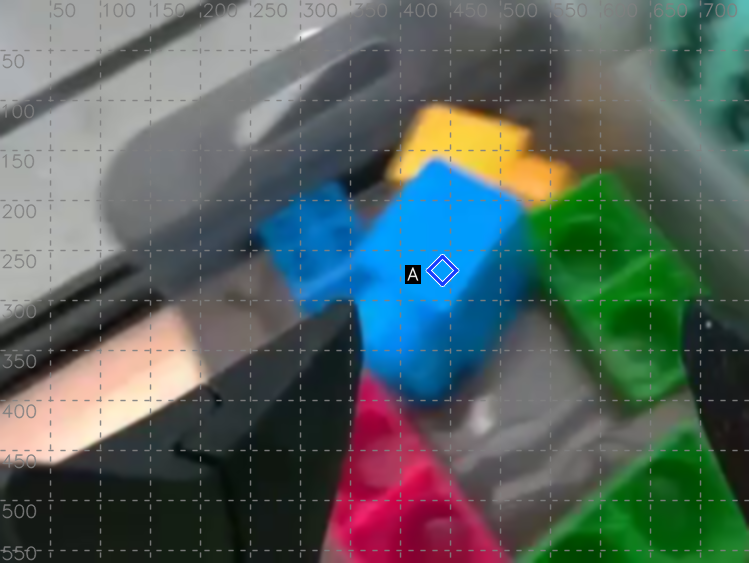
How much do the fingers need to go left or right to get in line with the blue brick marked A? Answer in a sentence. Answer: To be in line with the blue brick marked A, the fingertips should slide 1.4 cm to the left.
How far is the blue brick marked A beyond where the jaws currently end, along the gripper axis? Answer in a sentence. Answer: In the gripper's forward direction, the gap from the tips to the blue brick marked A measures 6.1 cm.
